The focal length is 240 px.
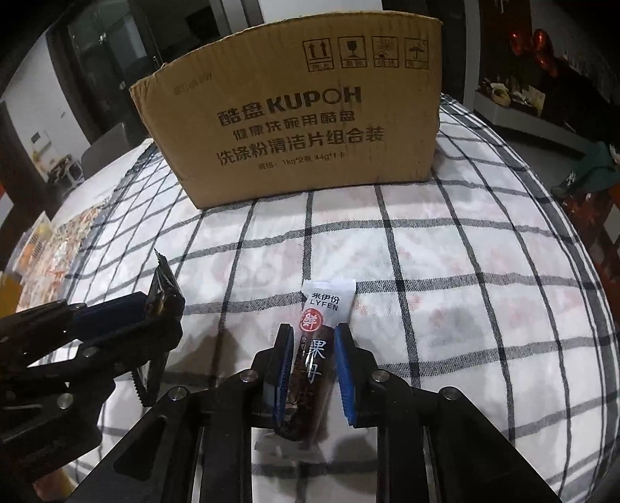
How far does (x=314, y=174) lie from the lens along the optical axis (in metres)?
0.191

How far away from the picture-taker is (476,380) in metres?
0.101

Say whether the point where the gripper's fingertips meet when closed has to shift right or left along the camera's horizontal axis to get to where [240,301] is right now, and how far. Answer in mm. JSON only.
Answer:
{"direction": "left", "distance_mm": 52}

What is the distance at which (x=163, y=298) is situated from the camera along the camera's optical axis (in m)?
0.096

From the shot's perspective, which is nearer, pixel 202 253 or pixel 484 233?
pixel 484 233

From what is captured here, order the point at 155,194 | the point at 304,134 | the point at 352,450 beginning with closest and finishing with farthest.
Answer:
the point at 352,450 → the point at 304,134 → the point at 155,194

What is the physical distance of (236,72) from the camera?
111 mm

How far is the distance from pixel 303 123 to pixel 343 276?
112 mm

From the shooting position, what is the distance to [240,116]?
14.1 cm

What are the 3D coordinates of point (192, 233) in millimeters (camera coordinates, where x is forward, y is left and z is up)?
(208, 116, 32)

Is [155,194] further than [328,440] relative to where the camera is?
Yes

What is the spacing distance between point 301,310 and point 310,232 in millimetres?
64

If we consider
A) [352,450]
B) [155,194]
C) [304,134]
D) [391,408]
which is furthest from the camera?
[155,194]

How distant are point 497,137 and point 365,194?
0.252 m

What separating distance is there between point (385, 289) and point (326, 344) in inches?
2.14

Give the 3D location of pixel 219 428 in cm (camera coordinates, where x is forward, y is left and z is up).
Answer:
(5.1, 2.6, -4.5)

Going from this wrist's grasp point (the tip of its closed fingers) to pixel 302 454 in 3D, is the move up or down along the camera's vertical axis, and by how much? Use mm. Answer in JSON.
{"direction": "down", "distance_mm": 63}

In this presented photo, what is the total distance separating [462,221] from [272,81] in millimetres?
174

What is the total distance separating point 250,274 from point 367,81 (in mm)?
159

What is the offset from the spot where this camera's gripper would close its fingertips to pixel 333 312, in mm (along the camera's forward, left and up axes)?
(2, -10, 11)

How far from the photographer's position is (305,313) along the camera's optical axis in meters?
0.129

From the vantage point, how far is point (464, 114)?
0.279 metres

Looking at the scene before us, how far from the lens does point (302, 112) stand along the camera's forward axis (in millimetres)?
141

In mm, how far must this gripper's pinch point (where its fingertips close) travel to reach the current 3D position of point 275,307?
36

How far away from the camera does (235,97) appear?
127mm

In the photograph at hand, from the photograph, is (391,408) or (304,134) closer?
(391,408)

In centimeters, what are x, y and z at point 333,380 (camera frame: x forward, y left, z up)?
(11.9, -1.0, -6.2)
